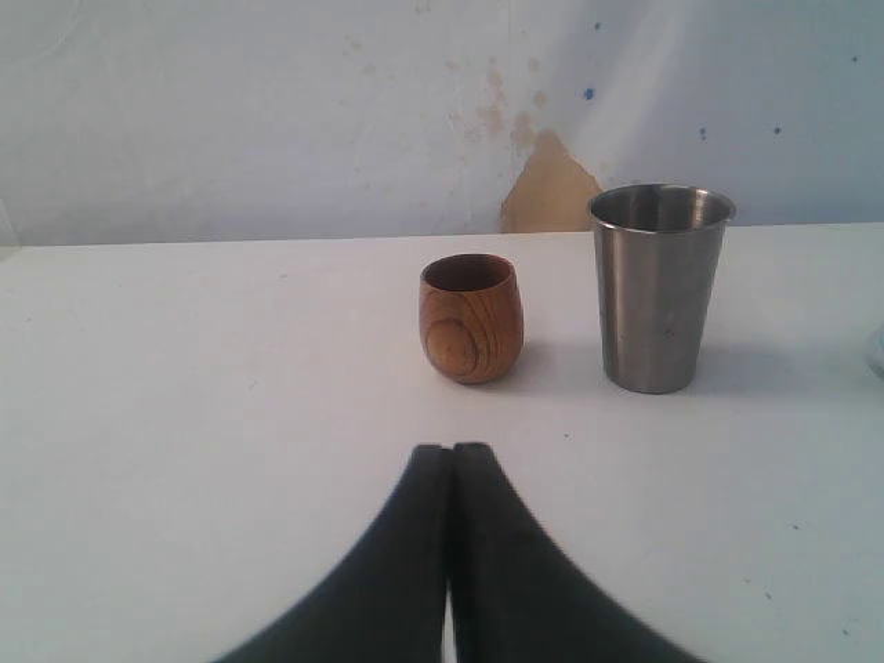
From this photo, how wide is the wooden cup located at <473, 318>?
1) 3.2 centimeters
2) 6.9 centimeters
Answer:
2
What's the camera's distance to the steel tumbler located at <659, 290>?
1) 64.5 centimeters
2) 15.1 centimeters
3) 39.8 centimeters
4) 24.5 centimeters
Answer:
3
